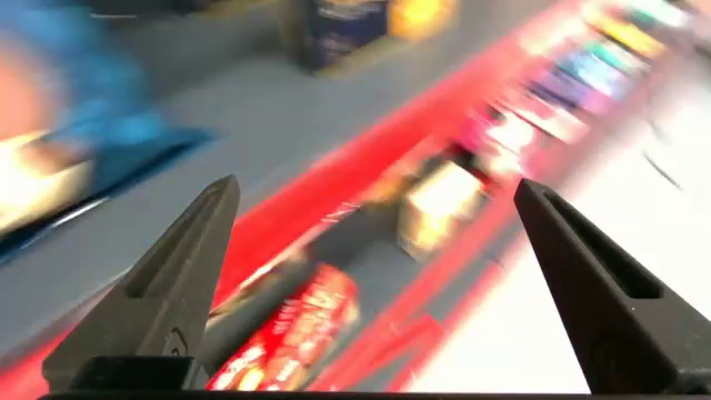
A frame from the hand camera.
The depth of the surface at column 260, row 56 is 387 millimetres.
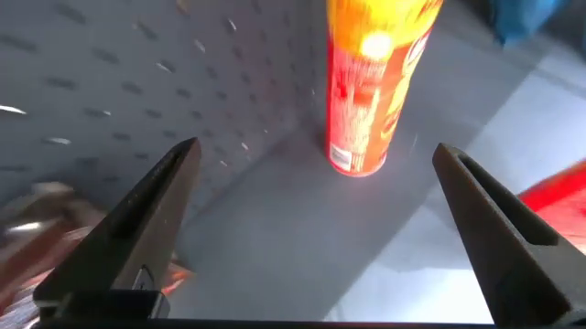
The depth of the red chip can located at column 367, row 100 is 215 millimetres.
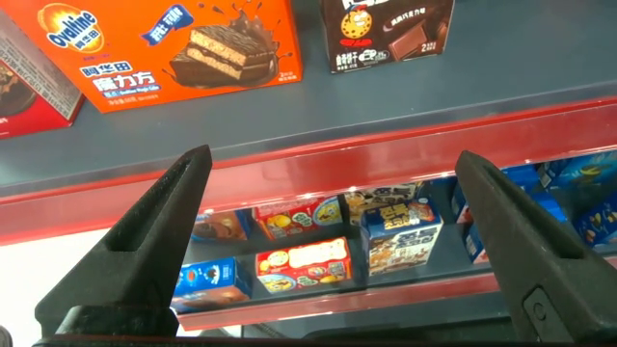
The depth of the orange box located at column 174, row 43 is 216 millimetres.
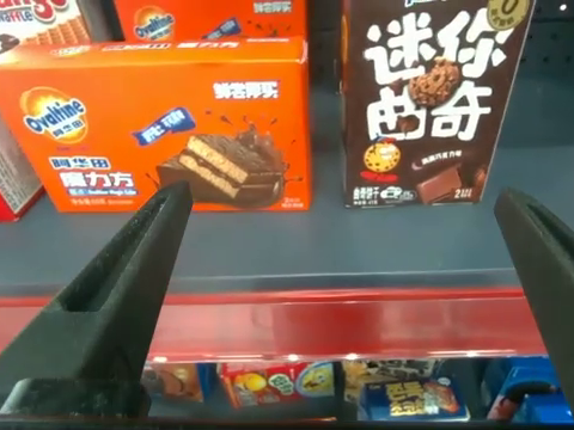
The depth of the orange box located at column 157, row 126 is 225 millimetres.
